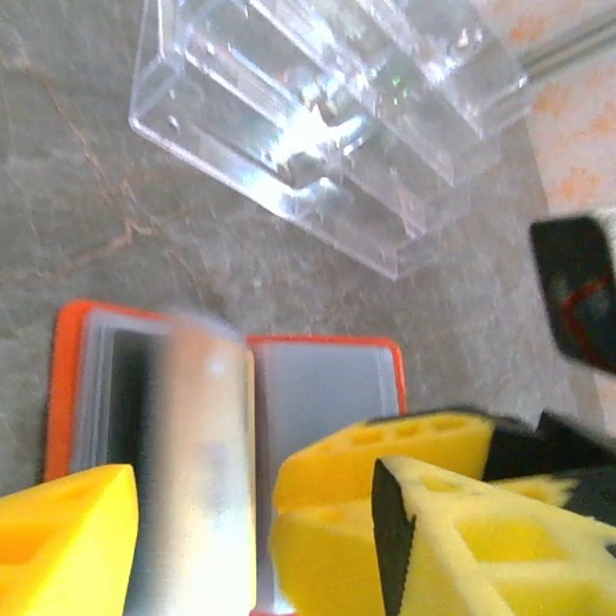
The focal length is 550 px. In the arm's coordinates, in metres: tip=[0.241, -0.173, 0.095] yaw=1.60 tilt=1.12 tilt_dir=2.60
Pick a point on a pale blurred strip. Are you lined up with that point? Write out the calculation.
Pale blurred strip: pixel (197, 465)
Where the gripper would land if lowered straight down: (22, 499)
Offset right in the image ~ 0.046 m
Offset up in the image ~ 0.011 m
Image right, in the arm's axes = (cos(yaw), sin(yaw)) = (cos(1.60), sin(1.60)) = (-0.029, 1.000)
Image up, in the arm's axes = (-sin(yaw), cos(yaw)) = (-1.000, -0.029)
Move = offset right * image right + offset up * image up = 0.046 * (-0.029, 1.000) + 0.011 * (-1.000, -0.029) = (-0.012, 0.046) m
Goal = tip + move = (0.241, -0.173) + (-0.012, 0.046) = (0.229, -0.127) m
Distance to move = sqrt((-0.012)**2 + 0.046**2) = 0.048 m
Lined up (within 0.02 m)? 0.048 >= 0.02, so no
